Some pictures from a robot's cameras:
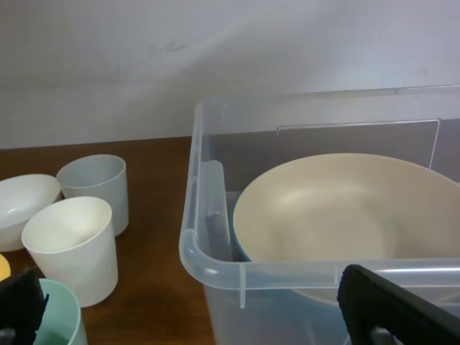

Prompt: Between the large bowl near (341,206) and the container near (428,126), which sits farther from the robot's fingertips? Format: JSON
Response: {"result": "container"}

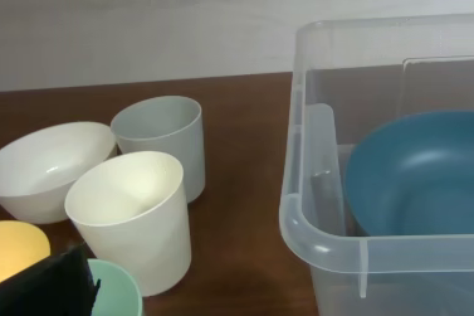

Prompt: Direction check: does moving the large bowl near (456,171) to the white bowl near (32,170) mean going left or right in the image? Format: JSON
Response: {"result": "left"}

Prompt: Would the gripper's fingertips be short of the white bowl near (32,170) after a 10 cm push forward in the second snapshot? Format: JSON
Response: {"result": true}

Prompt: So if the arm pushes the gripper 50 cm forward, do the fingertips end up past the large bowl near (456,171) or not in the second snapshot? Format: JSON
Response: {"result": true}

